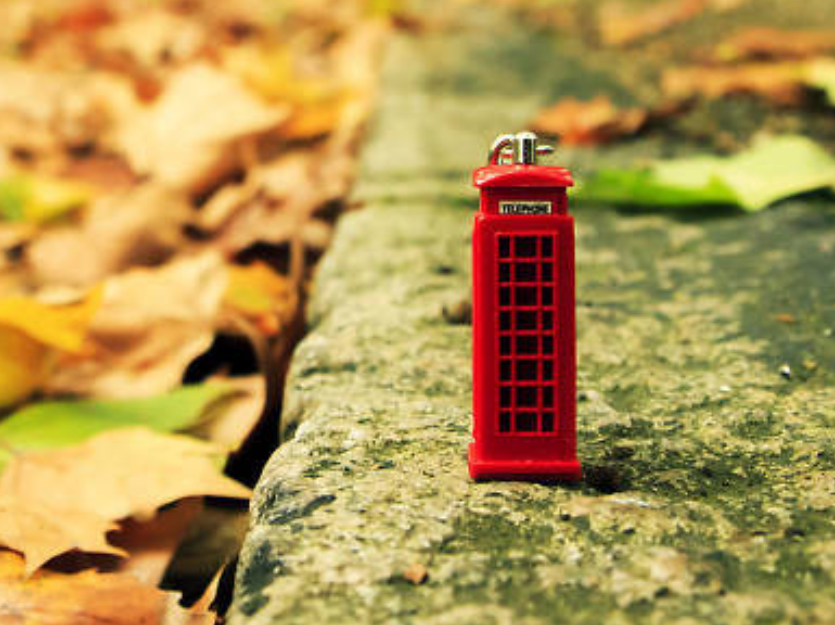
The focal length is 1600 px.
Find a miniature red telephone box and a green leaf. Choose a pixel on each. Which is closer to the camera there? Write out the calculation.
Miniature red telephone box: pixel (525, 320), depth ≈ 25.6 cm
Green leaf: pixel (83, 426), depth ≈ 32.1 cm
Depths: 25.6 < 32.1
Answer: miniature red telephone box
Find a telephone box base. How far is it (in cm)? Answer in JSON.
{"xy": [521, 469], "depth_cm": 25.4}
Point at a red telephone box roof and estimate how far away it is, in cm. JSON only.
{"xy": [523, 176], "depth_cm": 25.4}
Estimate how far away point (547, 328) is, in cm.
25.6
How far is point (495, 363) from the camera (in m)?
0.252
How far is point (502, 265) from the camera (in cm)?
25.6
